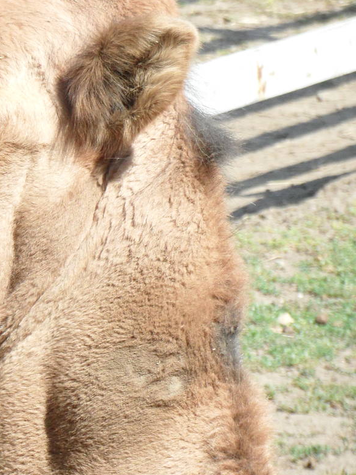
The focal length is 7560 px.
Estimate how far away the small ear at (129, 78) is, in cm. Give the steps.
Edge pixels: (188, 22), (77, 136)
True size ≈ 12.0 cm
Size in pixels = √((188 − 77)² + (136 − 22)²) = 159 px
Depth = focal length × true size ÷ size in pixels = 7560 × 12.0 ÷ 159 = 570.6 cm
